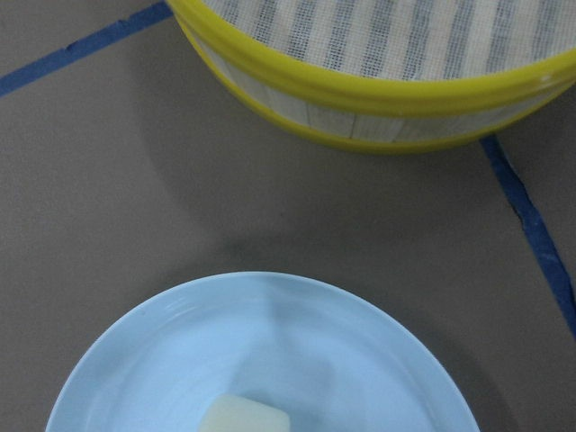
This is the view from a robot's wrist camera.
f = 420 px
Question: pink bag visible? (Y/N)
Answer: N.

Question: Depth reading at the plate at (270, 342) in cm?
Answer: Roughly 18.5 cm.

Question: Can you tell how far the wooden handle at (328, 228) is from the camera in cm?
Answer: Not visible.

